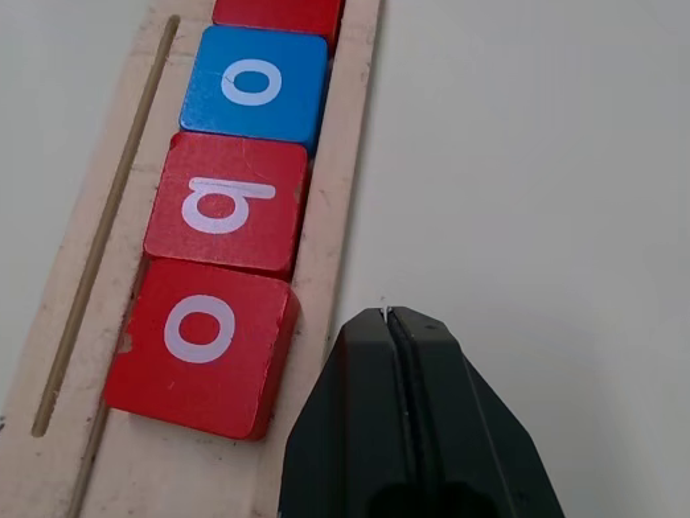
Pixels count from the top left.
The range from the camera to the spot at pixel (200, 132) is 12 centimeters.
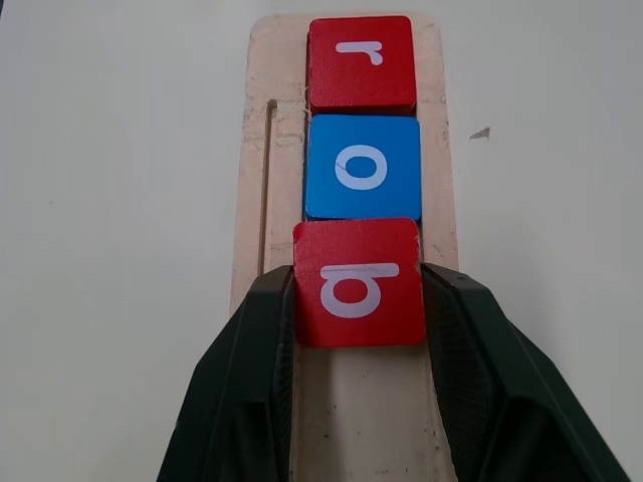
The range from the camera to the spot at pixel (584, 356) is 12 centimeters.
